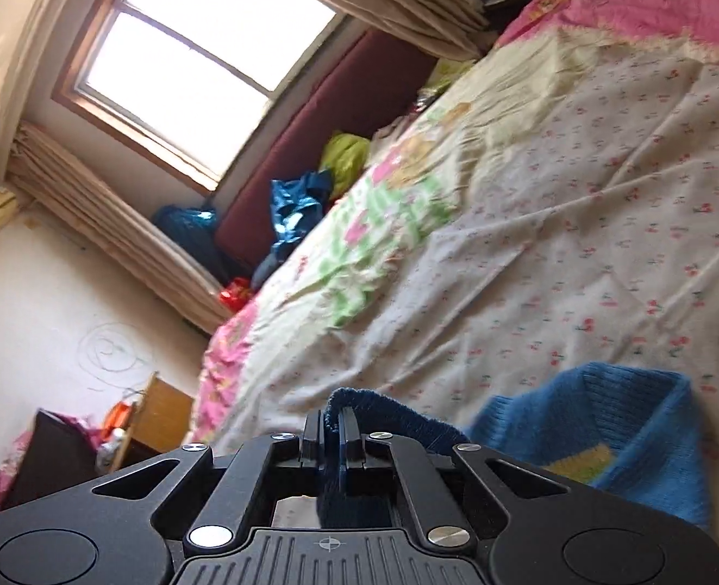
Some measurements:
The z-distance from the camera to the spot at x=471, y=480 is 8 centimeters.
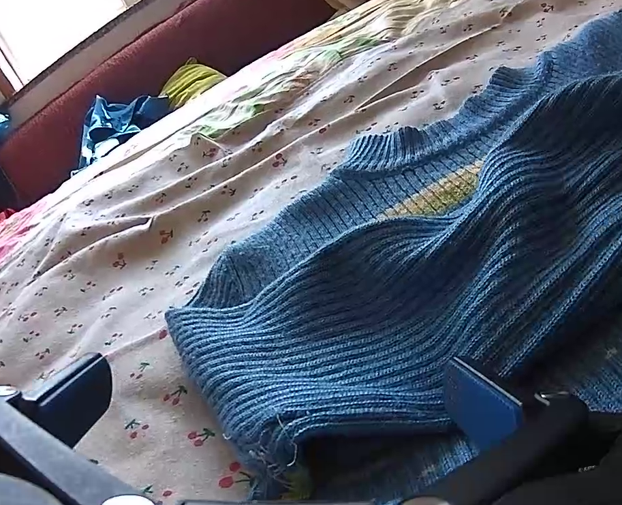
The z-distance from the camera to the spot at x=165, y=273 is 36 centimeters.
